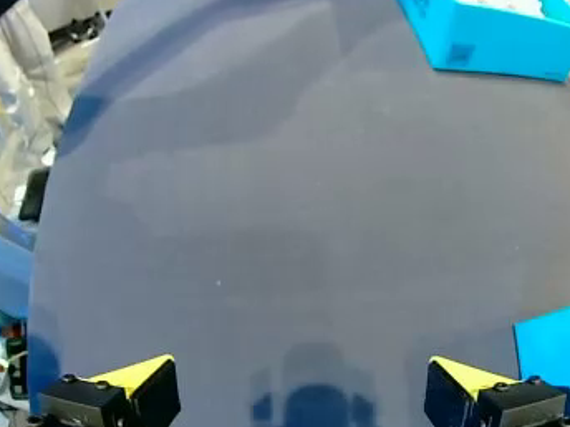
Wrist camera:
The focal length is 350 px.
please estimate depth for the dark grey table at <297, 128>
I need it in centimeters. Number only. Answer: 47.0
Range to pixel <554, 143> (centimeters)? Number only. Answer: 43.4
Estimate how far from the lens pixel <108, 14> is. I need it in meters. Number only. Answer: 1.892
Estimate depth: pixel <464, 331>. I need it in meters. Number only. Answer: 0.341
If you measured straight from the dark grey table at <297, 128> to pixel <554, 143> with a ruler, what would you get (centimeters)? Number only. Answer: 41.7
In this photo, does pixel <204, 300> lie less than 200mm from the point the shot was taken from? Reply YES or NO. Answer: NO
